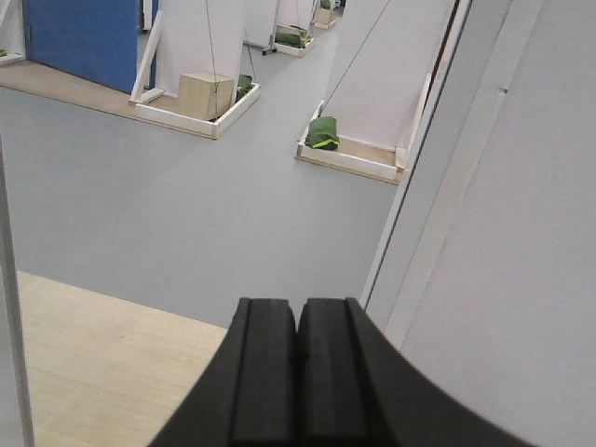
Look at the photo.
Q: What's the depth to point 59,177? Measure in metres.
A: 2.096
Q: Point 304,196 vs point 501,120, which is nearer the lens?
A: point 501,120
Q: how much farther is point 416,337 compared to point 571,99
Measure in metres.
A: 0.161
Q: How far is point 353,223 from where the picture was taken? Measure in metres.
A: 2.219
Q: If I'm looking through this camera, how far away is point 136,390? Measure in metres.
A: 1.193
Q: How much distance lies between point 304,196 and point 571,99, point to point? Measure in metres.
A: 1.945
